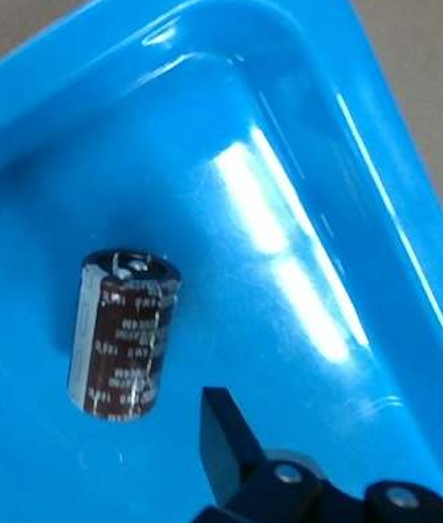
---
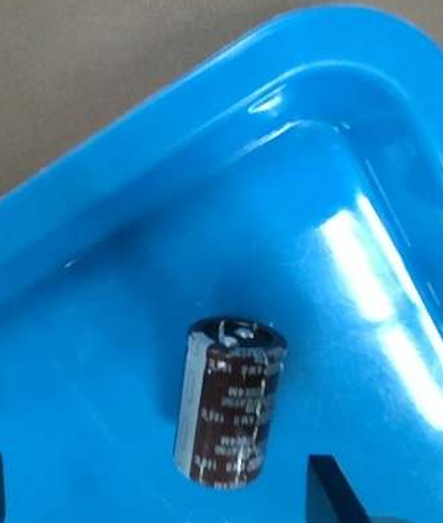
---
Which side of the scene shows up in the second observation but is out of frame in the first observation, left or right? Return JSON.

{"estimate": "left"}

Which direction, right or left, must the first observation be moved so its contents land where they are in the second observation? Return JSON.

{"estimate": "right"}

